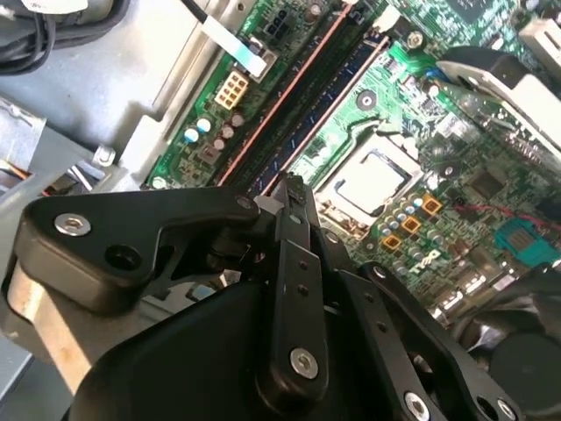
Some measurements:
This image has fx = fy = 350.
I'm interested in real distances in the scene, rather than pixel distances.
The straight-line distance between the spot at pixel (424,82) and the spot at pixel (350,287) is 6.2 inches.
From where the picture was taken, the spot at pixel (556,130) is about 5.6 inches away.
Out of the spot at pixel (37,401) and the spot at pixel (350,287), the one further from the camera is the spot at pixel (37,401).
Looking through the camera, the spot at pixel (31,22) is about 7.5 inches away.
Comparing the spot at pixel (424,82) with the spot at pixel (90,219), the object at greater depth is the spot at pixel (424,82).
